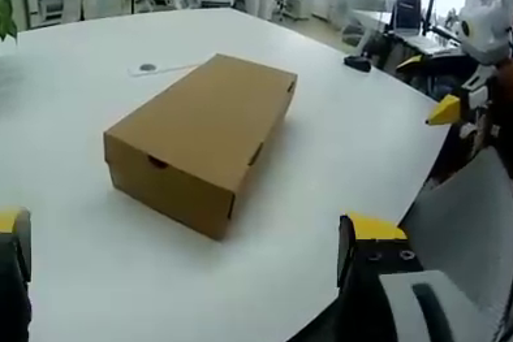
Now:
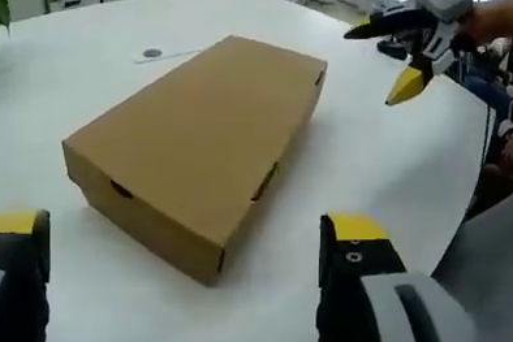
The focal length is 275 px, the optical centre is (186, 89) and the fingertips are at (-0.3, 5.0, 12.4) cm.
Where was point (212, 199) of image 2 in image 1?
[221, 164]
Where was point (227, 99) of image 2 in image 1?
[222, 102]
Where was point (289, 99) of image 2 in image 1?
[268, 102]
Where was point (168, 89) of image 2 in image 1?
[177, 96]
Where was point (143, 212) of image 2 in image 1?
[171, 178]
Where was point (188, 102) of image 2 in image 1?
[194, 104]
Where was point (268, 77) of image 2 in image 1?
[251, 87]
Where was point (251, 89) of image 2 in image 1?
[239, 95]
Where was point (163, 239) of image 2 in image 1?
[183, 200]
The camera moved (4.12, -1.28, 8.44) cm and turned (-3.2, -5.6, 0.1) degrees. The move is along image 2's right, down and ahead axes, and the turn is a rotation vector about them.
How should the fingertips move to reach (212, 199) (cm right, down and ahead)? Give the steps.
Same point in image 1: (221, 164)
Lens distortion: small
With the camera's turn undone = (221, 164) rotated by (3.2, 5.6, -0.1) degrees = (248, 149)
Disparity in y = 149 - 199 = -50 px
Pixels from centre = 149 - 89 = 60 px
Depth = (focal length * move down - pixels from centre * move ahead) / disparity = (275 * (-1.28) - 60 * 8.44) / (-50) = (-352 - 506.4) / (-50) = -858.4 / (-50) = 17.2 cm
Right of the camera ~ 1.8 cm
Down from the camera ~ 7.3 cm
From the fingertips = (right, down, depth) - fingertips = (1.8, 7.3, 17.2) - (-0.3, 5.0, 12.4) = (2.1, 2.3, 4.8) cm
Between the fingers? no
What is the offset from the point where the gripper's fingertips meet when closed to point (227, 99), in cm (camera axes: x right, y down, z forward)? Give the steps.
Same point in image 1: (222, 102)
Lens distortion: small
With the camera's turn undone = (222, 102) rotated by (3.2, 5.6, -0.1) degrees = (250, 87)
Disparity in x = 250 - 227 = 23 px
Pixels from centre = 250 - 186 = 64 px
Depth = (focal length * move right - pixels from centre * move ahead) / disparity = (275 * 4.12 - 64 * 8.44) / 23 = (1133 - 540.16) / 23 = 592.84 / 23 = 25.8 cm
Right of the camera = (x - centre x) * depth / focal length = (227 - 186) * 25.8 / 275 = 3.8 cm
Down from the camera = (y - centre y) * depth / focal length = (99 - 89) * 25.8 / 275 = 0.9 cm
From the fingertips = (right, down, depth) - fingertips = (3.8, 0.9, 25.8) - (-0.3, 5.0, 12.4) = (4.1, -4.1, 13.4) cm
Between the fingers? no
